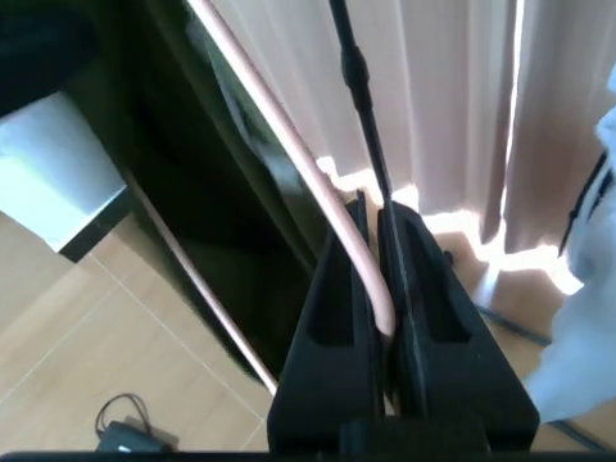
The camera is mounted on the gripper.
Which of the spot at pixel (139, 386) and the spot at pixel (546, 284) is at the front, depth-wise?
The spot at pixel (546, 284) is nearer the lens.
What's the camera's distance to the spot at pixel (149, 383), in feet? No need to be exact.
5 feet from the camera.
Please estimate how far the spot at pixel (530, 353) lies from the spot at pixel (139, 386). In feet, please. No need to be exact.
It's about 4 feet.
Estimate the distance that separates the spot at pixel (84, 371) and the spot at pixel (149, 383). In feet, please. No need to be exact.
1 foot or so.
